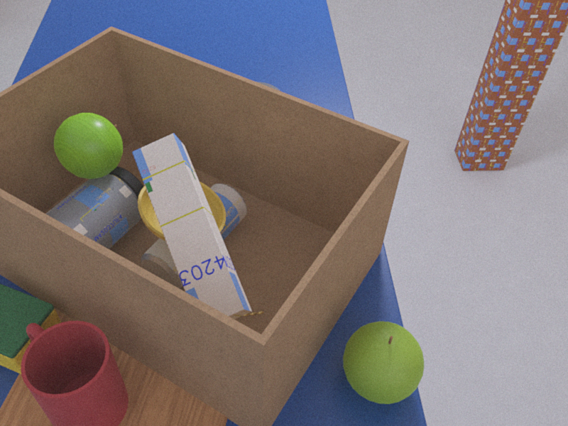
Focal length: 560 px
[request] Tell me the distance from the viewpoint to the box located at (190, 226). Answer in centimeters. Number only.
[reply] 51.1
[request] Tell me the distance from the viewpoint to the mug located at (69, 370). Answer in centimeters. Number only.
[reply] 51.7
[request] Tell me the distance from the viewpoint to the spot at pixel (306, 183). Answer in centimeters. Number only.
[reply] 64.4
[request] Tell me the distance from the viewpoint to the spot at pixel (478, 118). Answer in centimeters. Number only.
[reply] 188.2
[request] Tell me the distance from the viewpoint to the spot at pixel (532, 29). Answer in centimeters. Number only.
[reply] 162.0
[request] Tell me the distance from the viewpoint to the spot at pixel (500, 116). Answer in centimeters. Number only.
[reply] 185.2
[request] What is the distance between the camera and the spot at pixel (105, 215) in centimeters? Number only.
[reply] 59.9
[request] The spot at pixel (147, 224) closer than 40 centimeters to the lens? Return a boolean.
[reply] false
